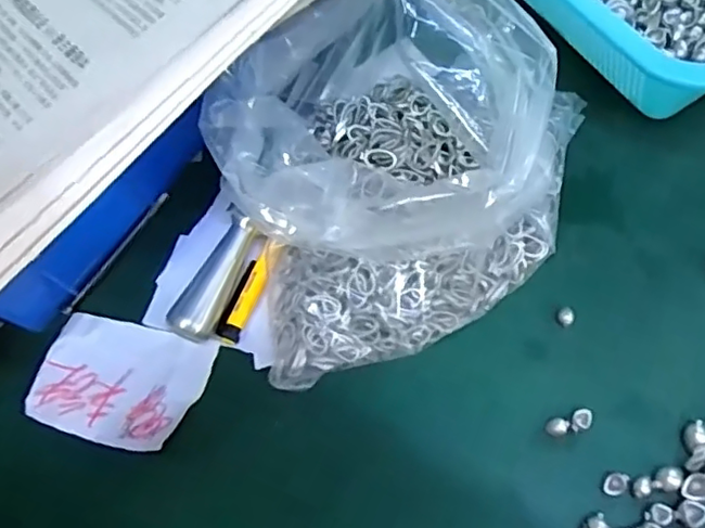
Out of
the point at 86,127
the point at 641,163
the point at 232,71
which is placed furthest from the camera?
the point at 641,163

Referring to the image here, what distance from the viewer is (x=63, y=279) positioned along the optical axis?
1.104 ft

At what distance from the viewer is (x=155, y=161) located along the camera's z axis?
349 millimetres

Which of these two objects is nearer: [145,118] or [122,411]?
[145,118]

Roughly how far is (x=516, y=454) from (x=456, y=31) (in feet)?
0.611

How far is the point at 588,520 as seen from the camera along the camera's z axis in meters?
0.266

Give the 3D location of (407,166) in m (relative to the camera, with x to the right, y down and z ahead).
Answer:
(0.026, -0.045, 0.294)

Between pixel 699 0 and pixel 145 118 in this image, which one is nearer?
pixel 145 118

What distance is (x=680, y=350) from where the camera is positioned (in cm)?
28.6

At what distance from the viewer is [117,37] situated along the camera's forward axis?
10.10 inches

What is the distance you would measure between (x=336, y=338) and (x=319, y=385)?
0.024m

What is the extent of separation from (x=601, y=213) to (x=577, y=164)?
0.098ft

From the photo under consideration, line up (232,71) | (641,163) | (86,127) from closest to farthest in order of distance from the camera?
(86,127), (232,71), (641,163)

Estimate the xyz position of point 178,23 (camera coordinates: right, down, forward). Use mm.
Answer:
(-67, -95, 255)

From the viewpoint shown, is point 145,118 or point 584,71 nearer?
point 145,118

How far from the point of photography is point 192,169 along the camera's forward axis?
361mm

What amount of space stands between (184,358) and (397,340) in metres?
0.100

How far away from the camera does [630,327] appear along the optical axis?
0.964ft

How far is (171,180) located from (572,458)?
24.4 cm

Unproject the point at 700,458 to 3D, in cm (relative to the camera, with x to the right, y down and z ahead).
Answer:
(14.5, 8.0, 26.4)

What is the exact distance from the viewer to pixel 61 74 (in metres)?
0.260

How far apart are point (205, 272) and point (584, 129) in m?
0.208

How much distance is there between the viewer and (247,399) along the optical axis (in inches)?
12.19
